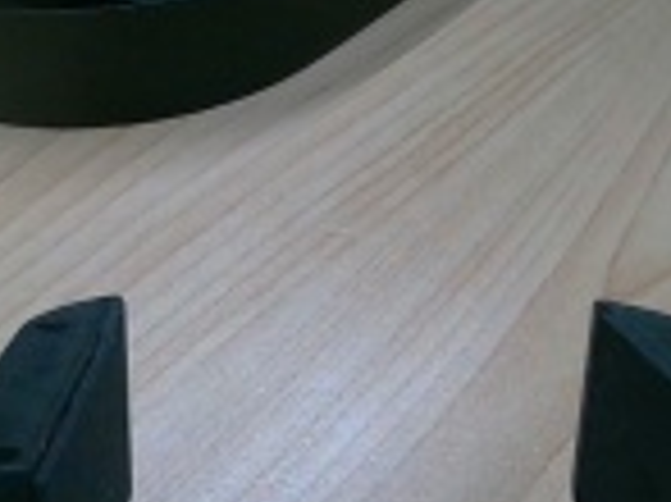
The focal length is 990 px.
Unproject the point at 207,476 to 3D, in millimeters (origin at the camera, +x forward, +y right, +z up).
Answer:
(166, -22, -39)

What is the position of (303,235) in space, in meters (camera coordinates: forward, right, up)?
(0.207, -0.007, 0.003)

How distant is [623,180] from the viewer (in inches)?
8.63

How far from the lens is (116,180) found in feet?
0.717

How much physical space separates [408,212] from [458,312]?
29 millimetres

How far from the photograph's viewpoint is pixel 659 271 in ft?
0.659

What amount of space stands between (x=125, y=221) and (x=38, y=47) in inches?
1.72

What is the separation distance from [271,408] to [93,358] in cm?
8.8

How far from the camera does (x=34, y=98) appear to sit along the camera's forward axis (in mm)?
225

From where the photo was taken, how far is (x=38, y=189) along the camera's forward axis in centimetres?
21.6

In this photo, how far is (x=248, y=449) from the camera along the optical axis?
0.558ft

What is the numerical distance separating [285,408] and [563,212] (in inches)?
3.00

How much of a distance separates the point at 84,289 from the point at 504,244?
85mm

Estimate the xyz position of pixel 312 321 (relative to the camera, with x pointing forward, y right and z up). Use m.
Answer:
(0.190, -0.005, -0.014)

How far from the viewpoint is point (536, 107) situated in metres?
0.237

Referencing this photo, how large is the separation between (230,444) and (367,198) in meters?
0.068

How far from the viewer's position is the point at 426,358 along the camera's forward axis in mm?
185

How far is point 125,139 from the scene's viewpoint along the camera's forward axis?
0.750 ft
